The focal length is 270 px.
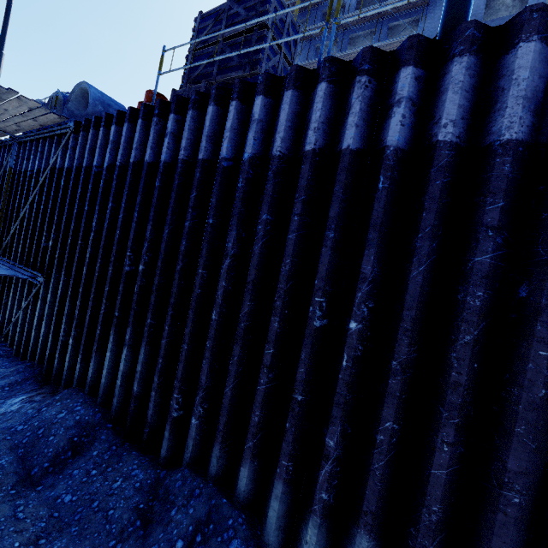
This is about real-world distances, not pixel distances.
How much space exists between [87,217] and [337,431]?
22.2 ft

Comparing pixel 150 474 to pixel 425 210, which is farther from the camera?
pixel 150 474

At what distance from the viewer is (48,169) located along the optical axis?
7543mm

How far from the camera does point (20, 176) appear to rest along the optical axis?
29.3 ft

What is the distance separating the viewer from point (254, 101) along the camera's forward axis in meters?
4.14

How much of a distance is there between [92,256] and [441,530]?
719 cm

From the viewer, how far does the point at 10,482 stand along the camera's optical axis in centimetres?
404

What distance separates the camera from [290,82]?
12.4ft

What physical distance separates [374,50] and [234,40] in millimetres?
3900

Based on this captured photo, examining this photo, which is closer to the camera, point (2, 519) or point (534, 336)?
point (534, 336)

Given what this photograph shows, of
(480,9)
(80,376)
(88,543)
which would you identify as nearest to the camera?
(88,543)

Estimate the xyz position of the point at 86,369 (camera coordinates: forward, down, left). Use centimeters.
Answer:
(589, 205, 402)

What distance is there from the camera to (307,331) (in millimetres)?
3291

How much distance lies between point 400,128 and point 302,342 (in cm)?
264

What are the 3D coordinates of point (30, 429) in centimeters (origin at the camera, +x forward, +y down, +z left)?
(479, 272, 426)

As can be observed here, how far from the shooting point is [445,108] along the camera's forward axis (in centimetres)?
277

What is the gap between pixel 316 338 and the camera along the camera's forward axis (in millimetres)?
3266

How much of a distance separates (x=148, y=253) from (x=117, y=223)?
1.23 metres

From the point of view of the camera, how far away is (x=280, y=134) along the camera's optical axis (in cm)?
377

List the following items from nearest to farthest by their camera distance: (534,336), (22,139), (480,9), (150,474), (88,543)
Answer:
(534,336) → (88,543) → (150,474) → (22,139) → (480,9)

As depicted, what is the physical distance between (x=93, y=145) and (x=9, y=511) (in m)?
6.97

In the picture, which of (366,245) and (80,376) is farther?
(80,376)

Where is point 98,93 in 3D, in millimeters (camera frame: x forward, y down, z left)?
(8234, -5417, 5288)
